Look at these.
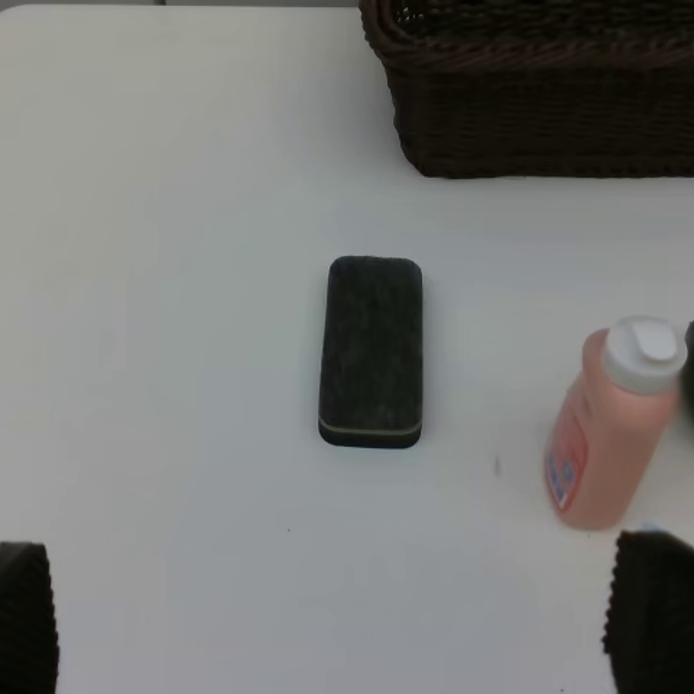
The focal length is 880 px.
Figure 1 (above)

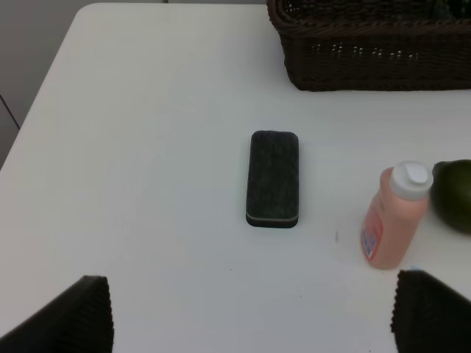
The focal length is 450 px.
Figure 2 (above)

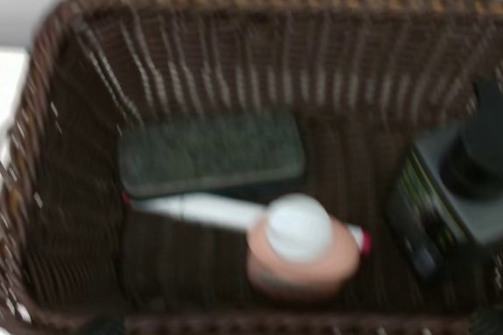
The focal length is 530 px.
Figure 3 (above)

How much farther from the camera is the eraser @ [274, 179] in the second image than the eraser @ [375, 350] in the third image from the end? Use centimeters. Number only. 6.1
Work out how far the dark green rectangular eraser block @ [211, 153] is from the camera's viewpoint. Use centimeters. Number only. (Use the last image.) 37.1
